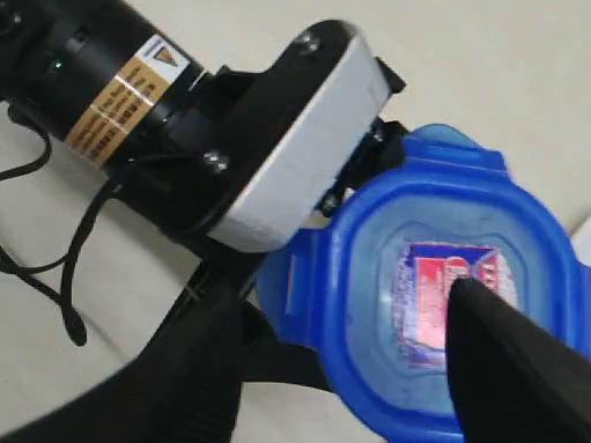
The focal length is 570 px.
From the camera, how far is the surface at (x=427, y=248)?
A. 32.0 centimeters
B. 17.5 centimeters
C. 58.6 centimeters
B. 17.5 centimeters
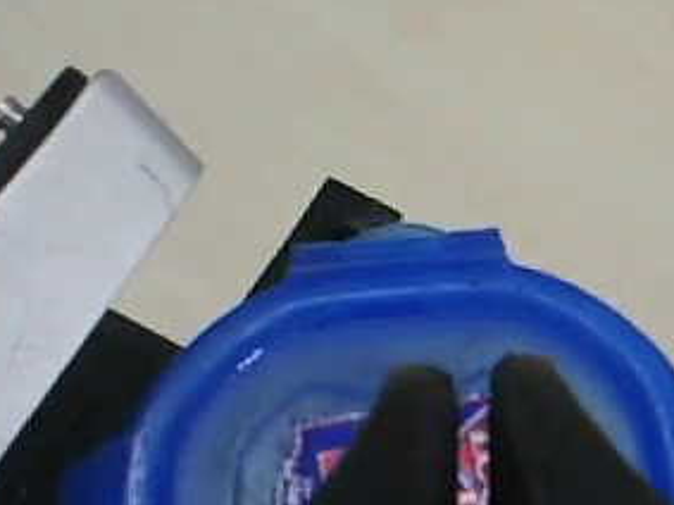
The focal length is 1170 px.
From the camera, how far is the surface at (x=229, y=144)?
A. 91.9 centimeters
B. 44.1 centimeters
B. 44.1 centimeters
